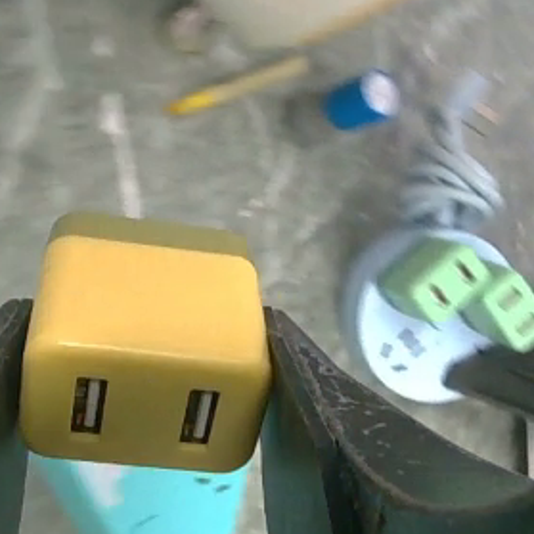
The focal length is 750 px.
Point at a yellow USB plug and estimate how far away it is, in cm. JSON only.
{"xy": [144, 353], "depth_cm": 11.5}
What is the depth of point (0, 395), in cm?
10.9
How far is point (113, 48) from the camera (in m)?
0.38
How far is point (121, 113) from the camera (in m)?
0.38
